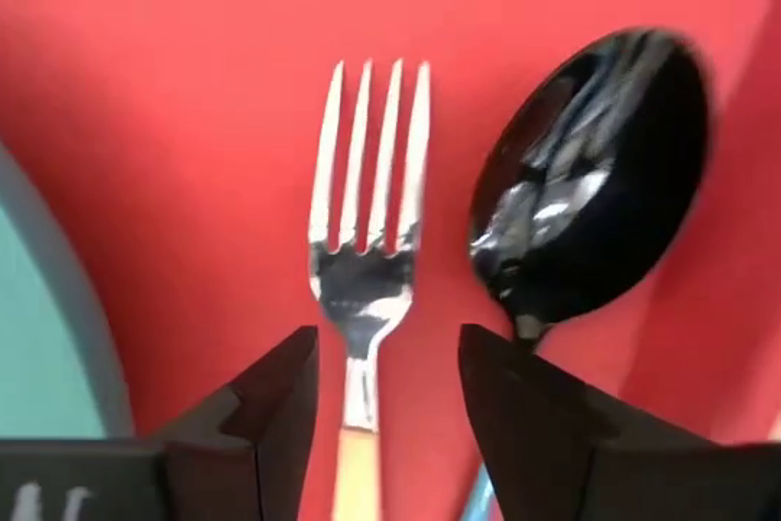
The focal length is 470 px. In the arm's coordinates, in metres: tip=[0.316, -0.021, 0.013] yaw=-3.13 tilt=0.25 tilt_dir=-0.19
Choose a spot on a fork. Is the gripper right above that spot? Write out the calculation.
Fork: at (360, 281)
Where the gripper would land: (391, 327)
Offset right in the picture ≈ -0.008 m
Offset up in the picture ≈ 0.011 m
Picture right, in the arm's axes = (cos(yaw), sin(yaw)) = (cos(-3.13), sin(-3.13)) = (-1.000, -0.012)
Picture up, in the arm's axes = (-sin(yaw), cos(yaw)) = (0.012, -1.000)
Move = offset right · picture right + offset up · picture up = -0.008 · (-1.000, -0.012) + 0.011 · (0.012, -1.000) = (0.008, -0.011) m
New position = tip + move = (0.316, -0.021) + (0.008, -0.011) = (0.324, -0.032) m
Distance to move = √(0.008² + (-0.011)²) = 0.014 m
Lined up (within 0.02 m)? 0.014 < 0.02, so yes
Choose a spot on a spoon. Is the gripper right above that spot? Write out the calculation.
Spoon: at (589, 183)
Where the gripper would land: (391, 327)
Offset right in the picture ≈ 0.036 m
Offset up in the picture ≈ 0.039 m
Picture right, in the arm's axes = (cos(yaw), sin(yaw)) = (cos(-3.13), sin(-3.13)) = (-1.000, -0.012)
Picture up, in the arm's axes = (-sin(yaw), cos(yaw)) = (0.012, -1.000)
Move = offset right · picture right + offset up · picture up = 0.036 · (-1.000, -0.012) + 0.039 · (0.012, -1.000) = (-0.036, -0.039) m
New position = tip + move = (0.316, -0.021) + (-0.036, -0.039) = (0.280, -0.060) m
Distance to move = √((-0.036)² + (-0.039)²) = 0.053 m
Lined up (within 0.02 m)? 0.053 ≥ 0.02, so no
